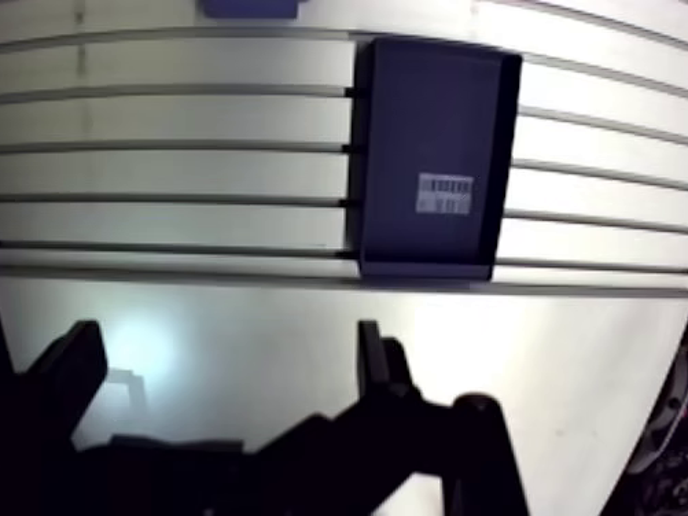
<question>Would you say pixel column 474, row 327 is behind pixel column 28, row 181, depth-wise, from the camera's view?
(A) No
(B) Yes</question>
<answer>B</answer>
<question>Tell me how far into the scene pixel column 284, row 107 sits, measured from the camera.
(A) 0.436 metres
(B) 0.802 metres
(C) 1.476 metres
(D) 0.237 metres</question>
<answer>A</answer>
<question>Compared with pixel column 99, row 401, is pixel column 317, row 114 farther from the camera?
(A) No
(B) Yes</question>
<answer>A</answer>
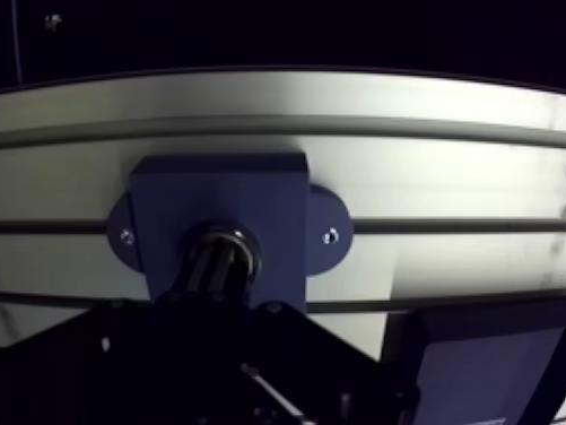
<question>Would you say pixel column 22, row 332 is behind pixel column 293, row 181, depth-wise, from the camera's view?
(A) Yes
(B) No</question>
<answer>A</answer>
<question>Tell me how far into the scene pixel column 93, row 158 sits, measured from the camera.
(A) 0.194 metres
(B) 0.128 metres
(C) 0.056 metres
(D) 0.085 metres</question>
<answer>A</answer>
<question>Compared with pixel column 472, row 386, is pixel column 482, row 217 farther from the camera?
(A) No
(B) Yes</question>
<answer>A</answer>
